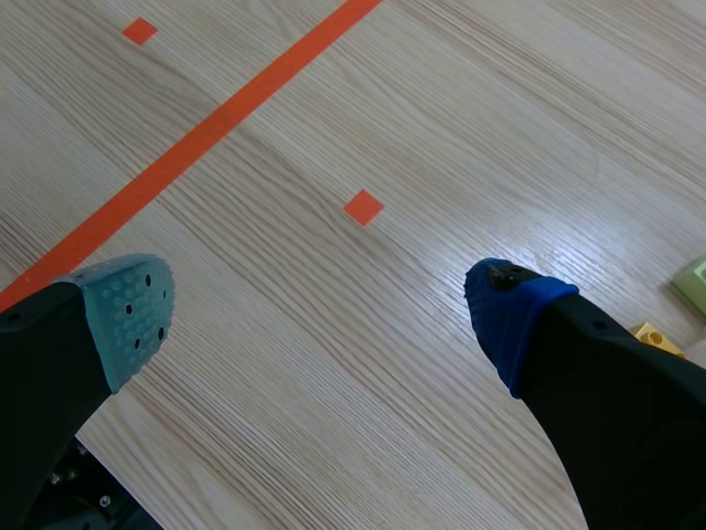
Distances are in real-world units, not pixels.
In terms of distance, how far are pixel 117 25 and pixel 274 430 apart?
31.9 centimetres

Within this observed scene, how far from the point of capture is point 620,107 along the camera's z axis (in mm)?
331

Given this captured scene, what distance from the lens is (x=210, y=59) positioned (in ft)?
1.052

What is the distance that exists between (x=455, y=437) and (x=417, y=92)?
241mm

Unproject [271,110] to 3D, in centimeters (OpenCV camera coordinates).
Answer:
(-6.3, -10.9, 30.9)

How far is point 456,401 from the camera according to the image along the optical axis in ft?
0.826

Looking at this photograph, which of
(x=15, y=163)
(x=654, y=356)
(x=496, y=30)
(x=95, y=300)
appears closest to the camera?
(x=654, y=356)

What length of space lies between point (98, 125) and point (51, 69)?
64 mm

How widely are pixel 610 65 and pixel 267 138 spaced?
0.280 m

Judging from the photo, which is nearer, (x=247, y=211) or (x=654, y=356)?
(x=654, y=356)

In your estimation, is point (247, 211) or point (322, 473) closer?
point (322, 473)

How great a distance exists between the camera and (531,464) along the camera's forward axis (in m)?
0.243

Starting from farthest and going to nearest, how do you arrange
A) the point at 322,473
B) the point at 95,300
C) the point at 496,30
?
the point at 496,30, the point at 322,473, the point at 95,300

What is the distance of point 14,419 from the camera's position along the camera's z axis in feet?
0.239

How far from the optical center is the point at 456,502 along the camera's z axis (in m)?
0.234

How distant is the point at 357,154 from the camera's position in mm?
302

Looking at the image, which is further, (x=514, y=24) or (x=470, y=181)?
(x=514, y=24)

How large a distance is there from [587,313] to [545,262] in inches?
8.44

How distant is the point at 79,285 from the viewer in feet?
0.287

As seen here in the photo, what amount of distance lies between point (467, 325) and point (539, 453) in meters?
0.083

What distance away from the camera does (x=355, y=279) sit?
0.893 ft

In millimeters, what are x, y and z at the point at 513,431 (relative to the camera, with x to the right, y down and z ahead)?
(89, 97, 249)

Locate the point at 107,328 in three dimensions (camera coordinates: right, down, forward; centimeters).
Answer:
(-5.5, 1.4, 9.3)
